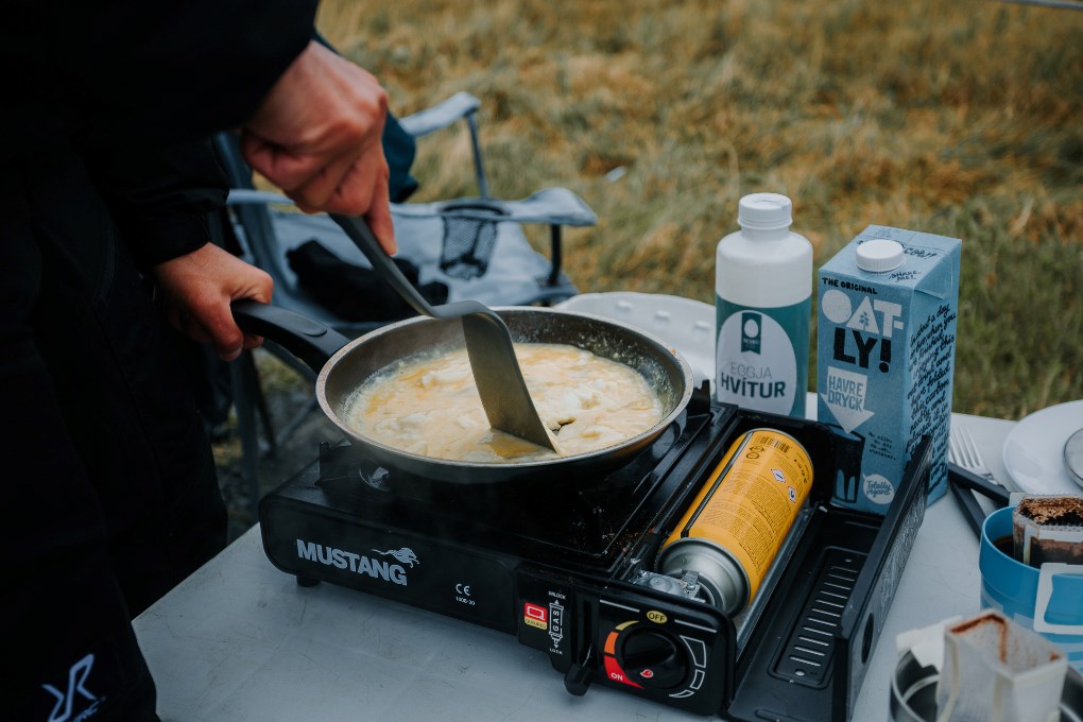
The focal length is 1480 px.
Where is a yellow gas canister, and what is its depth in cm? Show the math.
Position in the image: (740, 517)
Endpoints: (701, 587), (790, 435)
Size in the image = sqrt((790 - 701)^2 + (587 - 435)^2) = 176 px
Actual size ≈ 11.0 cm
Depth = focal length * actual size / size in the image = 1480 * 11.0 / 176 = 92.5 cm
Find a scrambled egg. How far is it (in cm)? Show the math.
Position in the image: (462, 419)
Endpoints: (342, 414), (658, 399)
Size in the image = sqrt((658 - 342)^2 + (414 - 399)^2) = 316 px
Actual size ≈ 21.8 cm
Depth = focal length * actual size / size in the image = 1480 * 21.8 / 316 = 102.1 cm
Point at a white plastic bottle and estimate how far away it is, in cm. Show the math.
Position in the image: (762, 310)
Endpoints: (762, 192), (762, 409)
Size in the image = 409 - 192 = 217 px
Actual size ≈ 15.4 cm
Depth = focal length * actual size / size in the image = 1480 * 15.4 / 217 = 105.0 cm
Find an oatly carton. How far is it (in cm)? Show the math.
Position in the image: (886, 357)
Endpoints: (875, 511), (897, 229)
Size in the image = sqrt((897 - 875)^2 + (511 - 229)^2) = 283 px
Actual size ≈ 18.9 cm
Depth = focal length * actual size / size in the image = 1480 * 18.9 / 283 = 98.8 cm
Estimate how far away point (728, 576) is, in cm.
89.7
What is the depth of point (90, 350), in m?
0.979
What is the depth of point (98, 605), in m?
0.876
